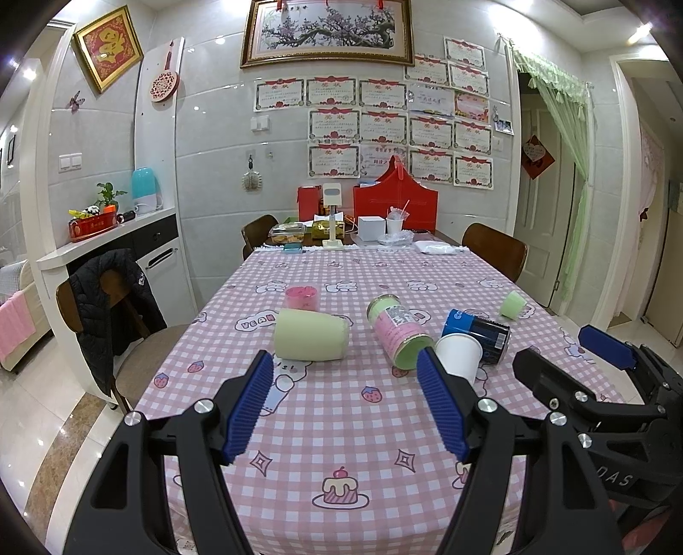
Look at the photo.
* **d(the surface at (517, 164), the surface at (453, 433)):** 1.83 metres
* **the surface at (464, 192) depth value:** 1.38 metres
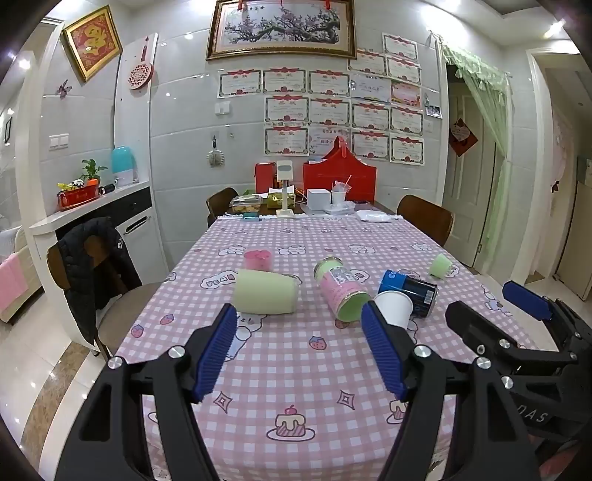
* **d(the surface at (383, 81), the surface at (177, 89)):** 1.38 metres
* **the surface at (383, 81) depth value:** 1.14 metres
